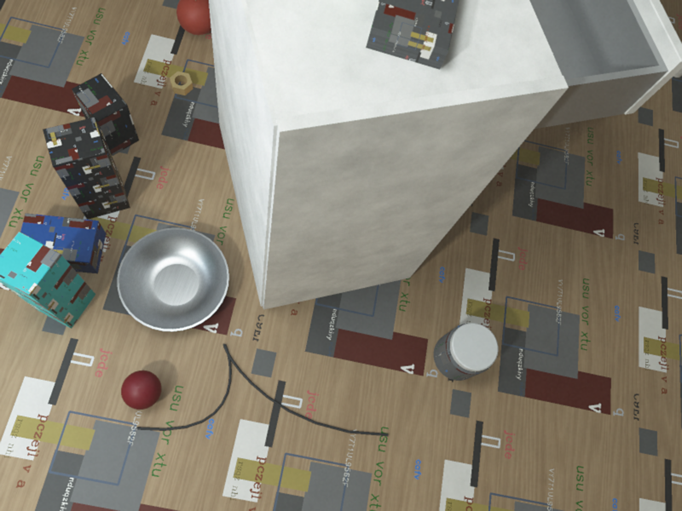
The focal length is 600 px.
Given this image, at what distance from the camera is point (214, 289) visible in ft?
3.438

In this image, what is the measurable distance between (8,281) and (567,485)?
0.949 metres

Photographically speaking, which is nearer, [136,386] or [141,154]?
[136,386]

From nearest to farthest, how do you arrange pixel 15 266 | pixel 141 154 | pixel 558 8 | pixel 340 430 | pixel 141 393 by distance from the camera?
1. pixel 558 8
2. pixel 15 266
3. pixel 141 393
4. pixel 340 430
5. pixel 141 154

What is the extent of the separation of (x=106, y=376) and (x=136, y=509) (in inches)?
8.48

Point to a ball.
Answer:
(141, 389)

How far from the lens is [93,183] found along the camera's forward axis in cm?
96.8

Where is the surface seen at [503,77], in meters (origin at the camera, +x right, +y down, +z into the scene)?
(0.152, -0.167, 0.559)

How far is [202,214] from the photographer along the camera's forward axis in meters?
1.108

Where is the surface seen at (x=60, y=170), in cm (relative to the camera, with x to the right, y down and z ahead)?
(-42.5, -12.8, 90.1)

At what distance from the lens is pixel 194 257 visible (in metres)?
1.069

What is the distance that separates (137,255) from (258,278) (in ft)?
0.747

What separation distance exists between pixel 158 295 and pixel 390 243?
0.431m

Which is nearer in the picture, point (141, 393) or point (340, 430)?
point (141, 393)

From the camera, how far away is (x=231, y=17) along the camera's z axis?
64.2 centimetres

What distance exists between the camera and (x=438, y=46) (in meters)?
0.525

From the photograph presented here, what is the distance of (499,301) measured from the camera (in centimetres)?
113.4

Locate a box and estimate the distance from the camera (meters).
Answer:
(68,238), 0.994 meters

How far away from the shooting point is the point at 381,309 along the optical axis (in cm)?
109.5
